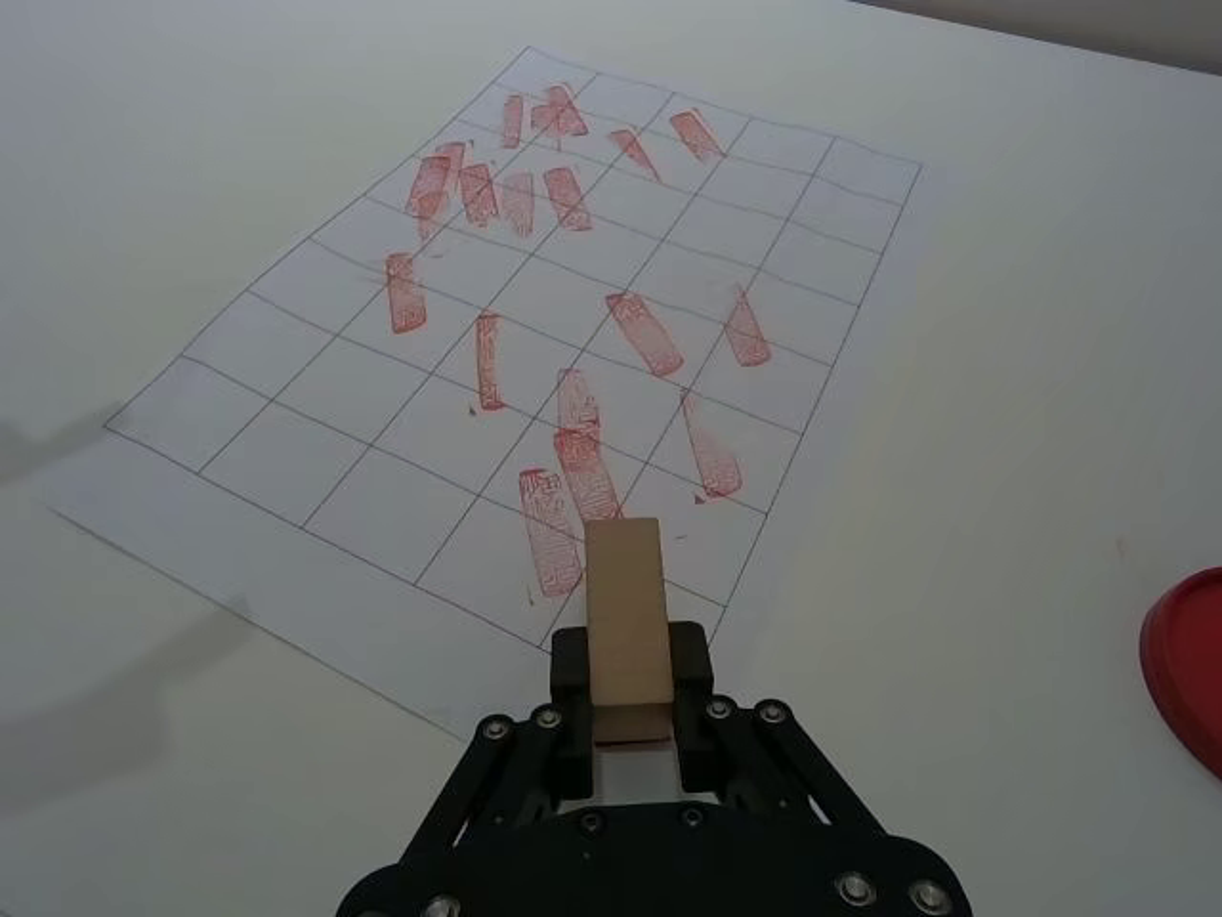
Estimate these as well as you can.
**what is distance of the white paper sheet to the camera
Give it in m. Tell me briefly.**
The white paper sheet sits 0.256 metres from the camera.

